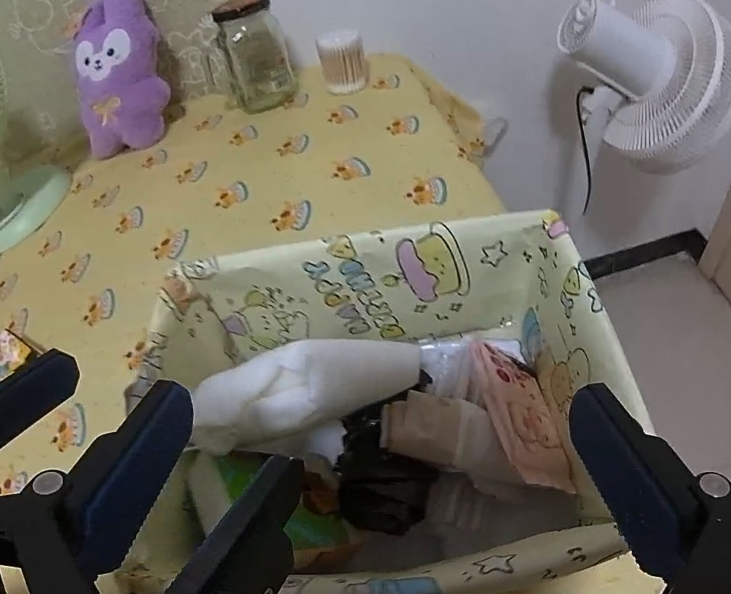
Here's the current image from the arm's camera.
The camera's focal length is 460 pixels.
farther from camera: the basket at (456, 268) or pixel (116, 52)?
pixel (116, 52)
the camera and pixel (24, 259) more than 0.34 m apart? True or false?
true
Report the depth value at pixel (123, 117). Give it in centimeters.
48.9 cm
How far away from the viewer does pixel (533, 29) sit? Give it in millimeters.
598 mm
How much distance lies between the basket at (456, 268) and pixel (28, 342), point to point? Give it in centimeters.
38.1 cm
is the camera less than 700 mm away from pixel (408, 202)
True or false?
true
